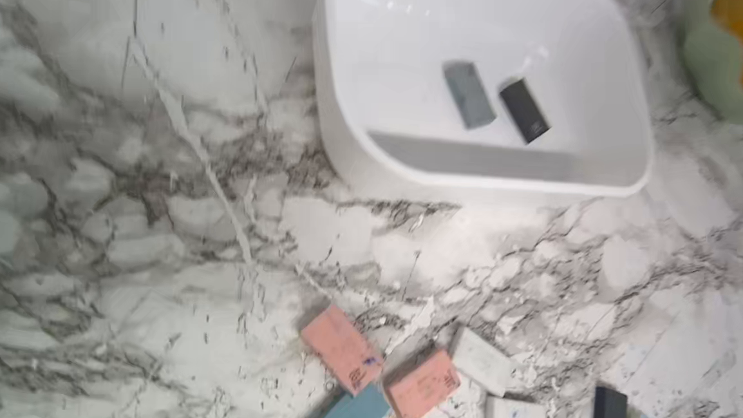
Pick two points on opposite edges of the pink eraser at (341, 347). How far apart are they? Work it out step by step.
Real size ≈ 4.4 cm
Edge pixels: (316, 317), (370, 381)
Apparent size = √((370 − 316)² + (381 − 317)²) = 84 px
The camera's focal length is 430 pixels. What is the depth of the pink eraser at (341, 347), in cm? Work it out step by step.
Distance = focal length × real size ÷ apparent size = 430 × 4.4 ÷ 84 = 22.5 cm
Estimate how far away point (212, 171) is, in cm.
23.9
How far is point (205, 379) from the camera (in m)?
0.216
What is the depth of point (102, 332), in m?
0.201
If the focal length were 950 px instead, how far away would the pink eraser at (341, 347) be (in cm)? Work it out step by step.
Distance = focal length × real size ÷ apparent size = 950 × 4.4 ÷ 84 = 49.8 cm
